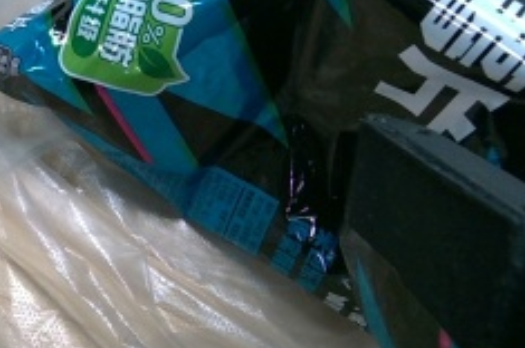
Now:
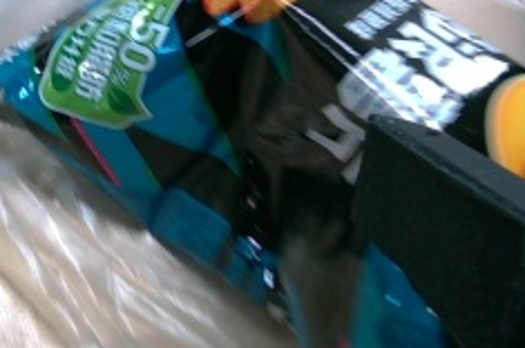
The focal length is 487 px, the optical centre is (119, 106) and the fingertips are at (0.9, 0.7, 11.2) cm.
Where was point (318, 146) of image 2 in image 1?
[389, 101]
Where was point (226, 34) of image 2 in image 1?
out of view
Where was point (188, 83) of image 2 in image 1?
[231, 37]
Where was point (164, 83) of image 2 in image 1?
[203, 39]
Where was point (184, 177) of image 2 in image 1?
[224, 152]
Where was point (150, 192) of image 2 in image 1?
[186, 171]
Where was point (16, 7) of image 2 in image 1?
out of view
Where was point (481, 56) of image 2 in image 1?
out of view
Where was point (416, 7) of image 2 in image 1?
out of view
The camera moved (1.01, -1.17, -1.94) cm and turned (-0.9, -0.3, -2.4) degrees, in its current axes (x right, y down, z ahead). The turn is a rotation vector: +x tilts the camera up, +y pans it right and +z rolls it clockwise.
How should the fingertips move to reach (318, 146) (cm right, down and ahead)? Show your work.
Same point in image 1: (389, 101)
Lens distortion: small
With the camera's turn undone = (389, 101) rotated by (0.9, 0.3, 2.4) degrees = (393, 105)
Parallax in x = 393 − 318 = 75 px
Pixels from centre = 393 − 119 = 274 px
Depth = (focal length × move right − pixels from centre × move ahead) ÷ parallax = (487 × 1.01 − 274 × (-1.94)) ÷ 75 = (491.87 − (-531.56)) ÷ 75 = 1023.43 ÷ 75 = 13.6 cm
Right of the camera = (x − centre x) × depth ÷ focal length = (318 − 119) × 13.6 ÷ 487 = 5.6 cm
Down from the camera = (y − centre y) × depth ÷ focal length = (146 − 106) × 13.6 ÷ 487 = 1.1 cm
From the fingertips = (right, down, depth) − fingertips = (5.6, 1.1, 13.6) − (0.9, 0.7, 11.2) = (4.7, 0.4, 2.4) cm
Is that point where the fingertips would close? no
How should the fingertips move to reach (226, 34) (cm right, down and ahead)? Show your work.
Same point in image 1: out of view, so can't triangulate
Estimated depth ≈ 13.6 cm
Right of the camera = (x − centre x) × depth ÷ focal length = (226 − 119) × 13.6 ÷ 487 = 3.0 cm
Down from the camera = (y − centre y) × depth ÷ focal length = (34 − 106) × 13.6 ÷ 487 = -2.0 cm
From the fingertips = (right, down, depth) − fingertips = (3.0, -2.0, 13.6) − (0.9, 0.7, 11.2) = (2.1, -2.7, 2.4) cm
Is that point where the fingertips would close? no
